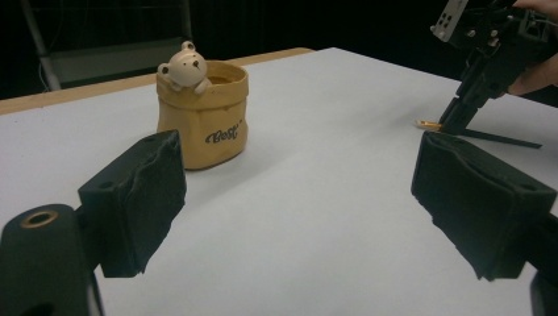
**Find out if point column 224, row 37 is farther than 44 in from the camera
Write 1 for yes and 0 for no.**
1

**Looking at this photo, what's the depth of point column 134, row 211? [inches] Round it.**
around 3 in

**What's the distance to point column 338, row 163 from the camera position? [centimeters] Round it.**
around 29 cm

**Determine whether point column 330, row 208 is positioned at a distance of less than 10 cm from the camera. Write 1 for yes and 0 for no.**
0

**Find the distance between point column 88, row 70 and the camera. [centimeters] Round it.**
around 154 cm

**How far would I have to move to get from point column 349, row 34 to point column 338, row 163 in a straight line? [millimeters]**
around 1095 mm

